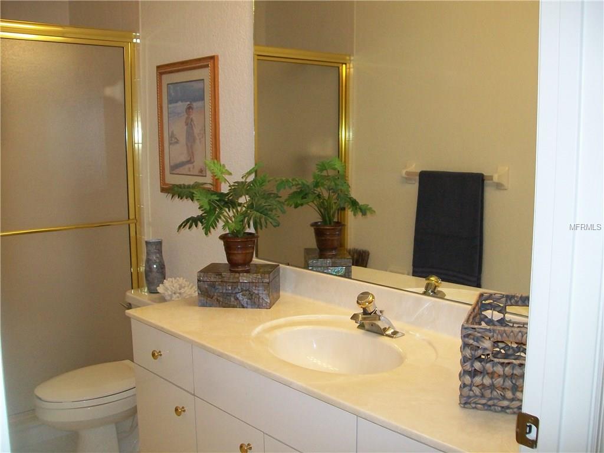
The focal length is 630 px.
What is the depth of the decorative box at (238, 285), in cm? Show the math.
Opposite edges: (196, 285), (280, 285)
Real size ≈ 29.6 cm
Apparent size = 280 - 196 = 84 px
Distance from the camera = focal length · real size / apparent size = 630 · 29.6 / 84 = 222.0 cm
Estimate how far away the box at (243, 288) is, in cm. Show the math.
Opposite edges: (196, 285), (280, 285)
Real size ≈ 29.6 cm
Apparent size = 280 - 196 = 84 px
Distance from the camera = focal length · real size / apparent size = 630 · 29.6 / 84 = 222.0 cm
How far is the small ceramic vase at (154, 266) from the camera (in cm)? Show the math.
Opposite edges: (155, 239), (154, 293)
Real size ≈ 24.5 cm
Apparent size = √((155 - 154)² + (293 - 239)²) = 54 px
Distance from the camera = focal length · real size / apparent size = 630 · 24.5 / 54 = 285.8 cm
